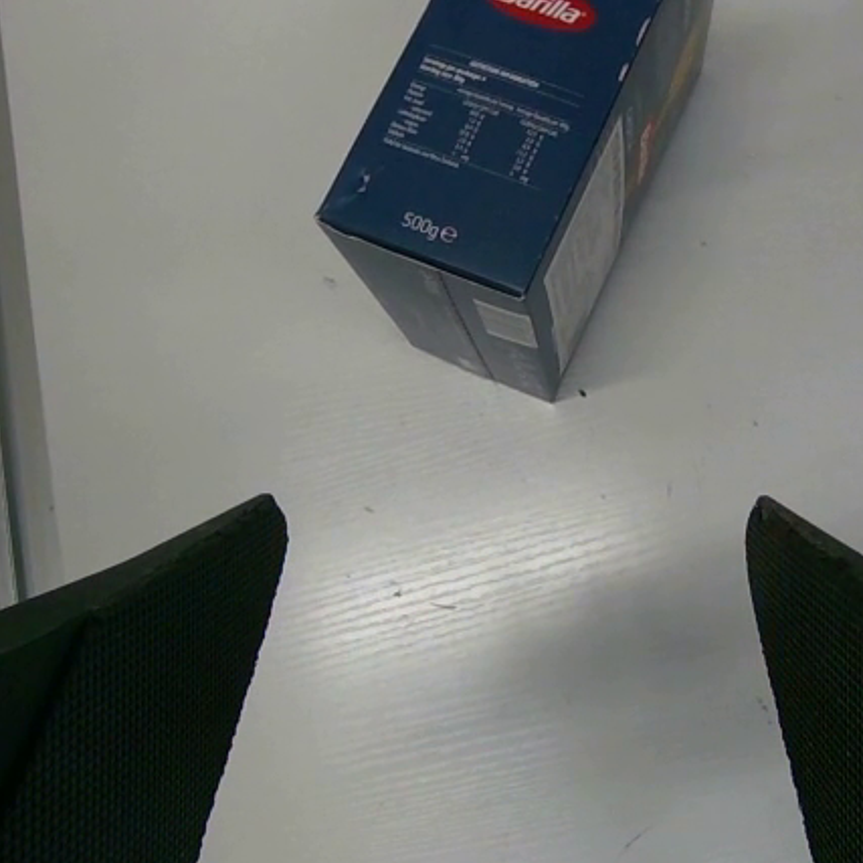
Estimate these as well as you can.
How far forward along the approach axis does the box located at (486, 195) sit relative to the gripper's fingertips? 13.4 cm
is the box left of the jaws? yes
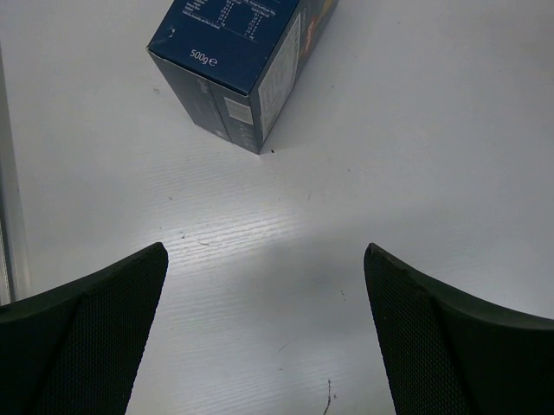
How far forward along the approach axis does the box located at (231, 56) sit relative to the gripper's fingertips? 13.4 cm
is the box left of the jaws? yes
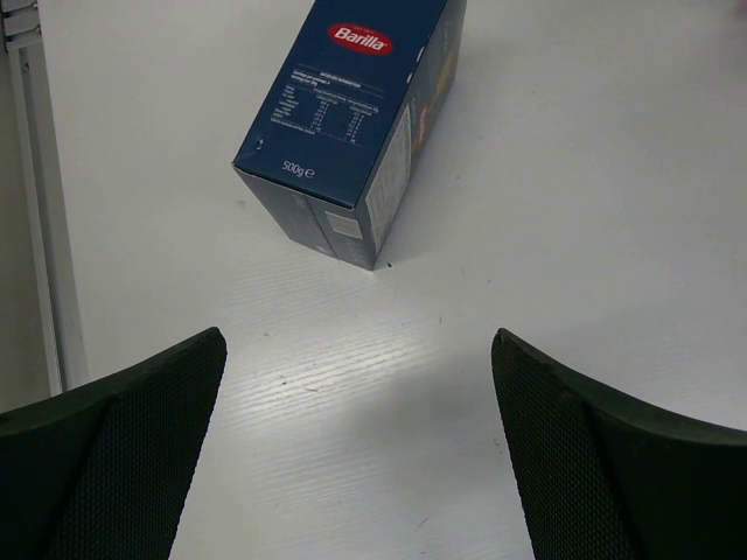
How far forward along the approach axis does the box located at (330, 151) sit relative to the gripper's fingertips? 13.4 cm
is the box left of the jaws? yes
